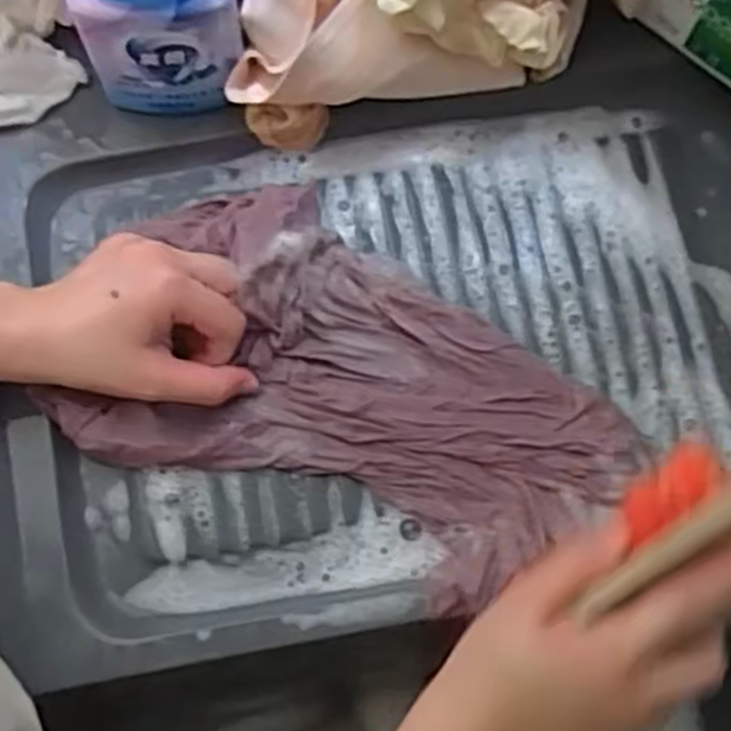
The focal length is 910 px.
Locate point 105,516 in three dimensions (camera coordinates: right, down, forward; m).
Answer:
(-0.149, 0.087, 0.508)

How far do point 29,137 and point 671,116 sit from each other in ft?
1.302

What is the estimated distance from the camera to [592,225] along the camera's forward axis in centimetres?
56.3

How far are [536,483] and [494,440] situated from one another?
1.34 inches

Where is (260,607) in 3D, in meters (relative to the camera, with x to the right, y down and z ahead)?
(-0.059, 0.135, 0.492)

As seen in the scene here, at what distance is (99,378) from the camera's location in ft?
1.544

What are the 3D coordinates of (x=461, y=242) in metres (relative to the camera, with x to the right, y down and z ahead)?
(0.057, -0.073, 0.557)

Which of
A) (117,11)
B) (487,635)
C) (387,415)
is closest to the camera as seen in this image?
(487,635)

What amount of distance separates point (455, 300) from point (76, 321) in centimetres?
21.9

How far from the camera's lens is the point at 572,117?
584 mm

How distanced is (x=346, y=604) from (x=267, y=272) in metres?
0.187

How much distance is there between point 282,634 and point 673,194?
0.358 metres

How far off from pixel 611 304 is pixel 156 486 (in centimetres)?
29.0

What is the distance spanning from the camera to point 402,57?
524 mm

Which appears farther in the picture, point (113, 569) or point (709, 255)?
point (709, 255)

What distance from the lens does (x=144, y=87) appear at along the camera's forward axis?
52.8 cm

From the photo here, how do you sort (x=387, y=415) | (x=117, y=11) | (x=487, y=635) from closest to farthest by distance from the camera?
1. (x=487, y=635)
2. (x=117, y=11)
3. (x=387, y=415)

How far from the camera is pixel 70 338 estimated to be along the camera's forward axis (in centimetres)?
46.3

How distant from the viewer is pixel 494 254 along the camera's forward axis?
0.556 meters

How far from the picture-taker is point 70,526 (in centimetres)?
50.2

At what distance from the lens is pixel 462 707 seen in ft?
1.329

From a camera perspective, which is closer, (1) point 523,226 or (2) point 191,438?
(2) point 191,438

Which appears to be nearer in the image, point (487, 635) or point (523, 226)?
point (487, 635)
